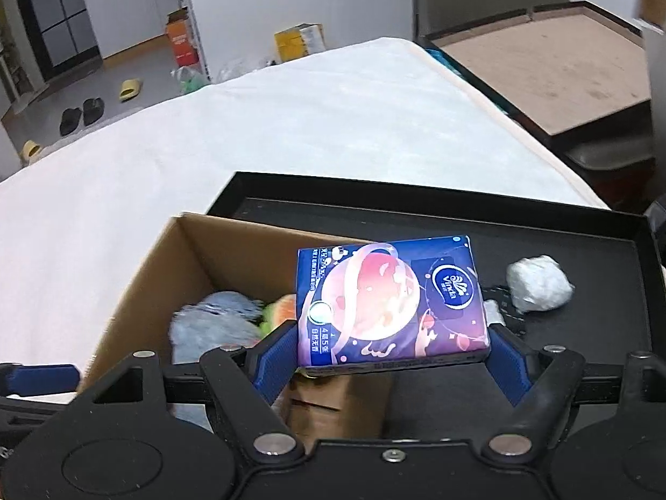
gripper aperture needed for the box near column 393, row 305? about 65mm
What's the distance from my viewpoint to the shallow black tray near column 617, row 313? about 281mm
